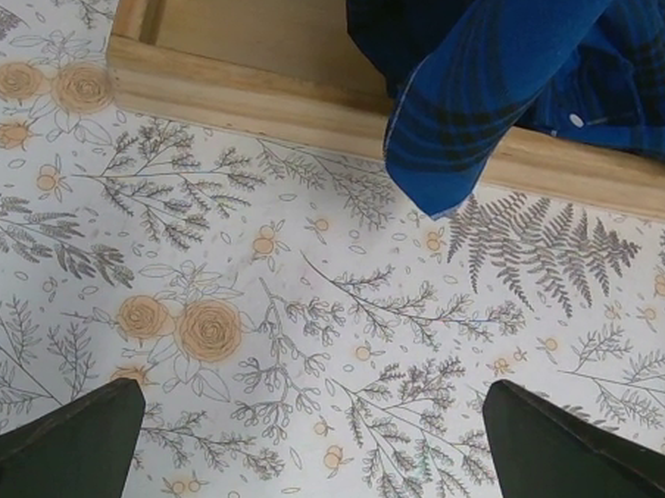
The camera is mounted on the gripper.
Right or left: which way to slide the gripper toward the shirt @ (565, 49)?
right
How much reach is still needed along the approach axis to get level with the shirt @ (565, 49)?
9.6 cm
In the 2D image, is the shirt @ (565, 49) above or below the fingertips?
above
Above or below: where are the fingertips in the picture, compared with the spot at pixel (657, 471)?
above
